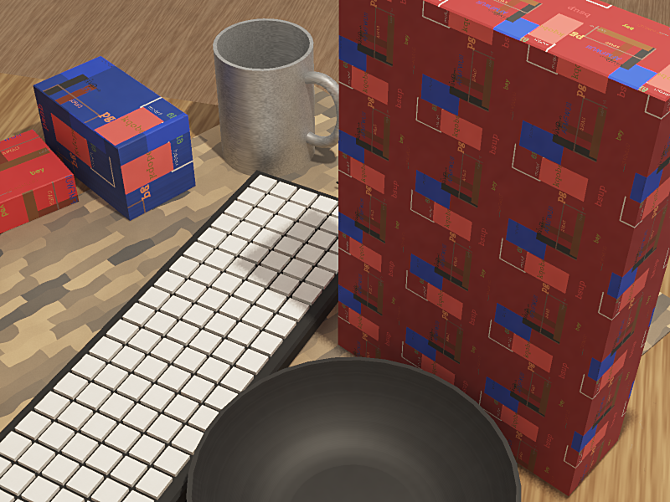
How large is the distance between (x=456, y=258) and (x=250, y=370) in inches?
7.05

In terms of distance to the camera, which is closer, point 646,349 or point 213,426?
point 213,426

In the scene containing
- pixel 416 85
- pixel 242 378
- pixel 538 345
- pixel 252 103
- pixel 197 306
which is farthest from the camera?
pixel 252 103

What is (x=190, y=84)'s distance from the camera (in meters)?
2.670

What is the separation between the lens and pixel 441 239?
2.041ft

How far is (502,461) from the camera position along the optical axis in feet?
2.096

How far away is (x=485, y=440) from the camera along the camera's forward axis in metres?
0.656

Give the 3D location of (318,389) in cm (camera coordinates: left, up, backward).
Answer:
(1.1, -9.0, -69.4)

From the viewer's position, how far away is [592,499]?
0.666m

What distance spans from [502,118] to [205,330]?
0.301 metres

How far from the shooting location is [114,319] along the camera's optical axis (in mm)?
761

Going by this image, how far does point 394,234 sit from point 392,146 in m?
0.064

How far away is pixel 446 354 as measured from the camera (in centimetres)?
67.6

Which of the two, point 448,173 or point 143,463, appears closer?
point 448,173

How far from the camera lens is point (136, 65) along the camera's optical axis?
2737mm

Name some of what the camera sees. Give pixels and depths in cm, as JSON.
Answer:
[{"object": "box", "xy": [116, 135], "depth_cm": 82.7}]

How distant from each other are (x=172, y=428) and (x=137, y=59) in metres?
2.200

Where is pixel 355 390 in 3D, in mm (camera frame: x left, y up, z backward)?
(-13, -91, -696)
